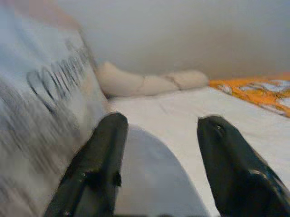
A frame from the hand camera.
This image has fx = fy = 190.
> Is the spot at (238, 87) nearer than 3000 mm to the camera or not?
yes
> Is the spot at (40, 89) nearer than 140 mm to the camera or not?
no
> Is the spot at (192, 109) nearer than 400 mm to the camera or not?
no
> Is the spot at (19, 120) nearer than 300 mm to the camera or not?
yes
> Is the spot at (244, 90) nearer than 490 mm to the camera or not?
no
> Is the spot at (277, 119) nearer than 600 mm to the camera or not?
no
